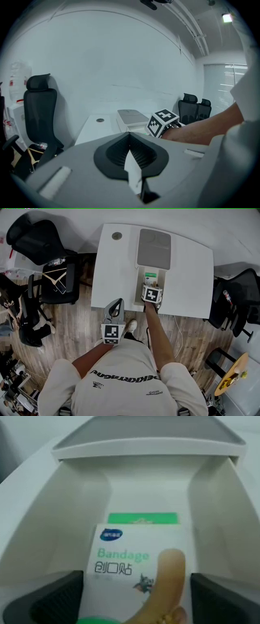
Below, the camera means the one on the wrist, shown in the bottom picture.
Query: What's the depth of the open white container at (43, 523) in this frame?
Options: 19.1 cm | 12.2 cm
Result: 12.2 cm
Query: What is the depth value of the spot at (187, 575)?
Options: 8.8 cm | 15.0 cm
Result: 8.8 cm
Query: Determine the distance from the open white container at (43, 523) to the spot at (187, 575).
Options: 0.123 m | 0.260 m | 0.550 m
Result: 0.123 m
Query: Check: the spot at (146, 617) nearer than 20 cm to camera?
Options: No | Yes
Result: Yes
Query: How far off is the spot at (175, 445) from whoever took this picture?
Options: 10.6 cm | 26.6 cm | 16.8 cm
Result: 10.6 cm
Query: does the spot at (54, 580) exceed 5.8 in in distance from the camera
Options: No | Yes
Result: No
